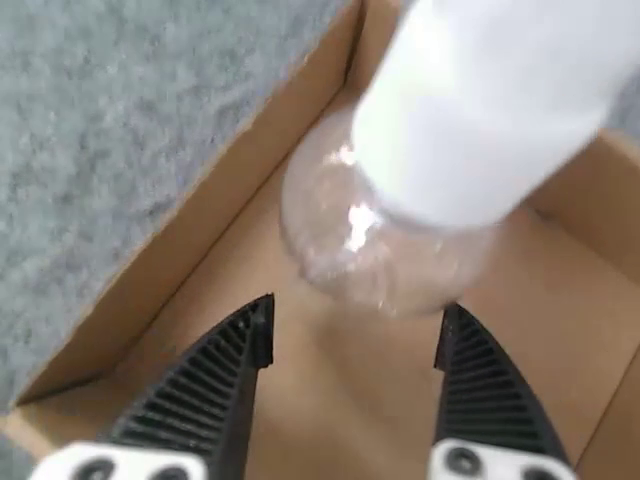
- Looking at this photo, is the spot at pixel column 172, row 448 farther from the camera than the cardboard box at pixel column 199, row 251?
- no
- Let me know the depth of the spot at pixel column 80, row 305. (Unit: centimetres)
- approx. 19.2 centimetres
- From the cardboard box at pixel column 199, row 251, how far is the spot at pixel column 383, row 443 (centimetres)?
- approx. 11.6 centimetres
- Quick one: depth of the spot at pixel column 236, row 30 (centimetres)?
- approx. 24.4 centimetres
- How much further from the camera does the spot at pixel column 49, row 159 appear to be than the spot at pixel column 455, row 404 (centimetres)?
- approx. 11.5 centimetres
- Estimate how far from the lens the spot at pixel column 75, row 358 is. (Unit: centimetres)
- approx. 15.4 centimetres
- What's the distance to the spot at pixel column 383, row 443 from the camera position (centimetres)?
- approx. 19.7 centimetres
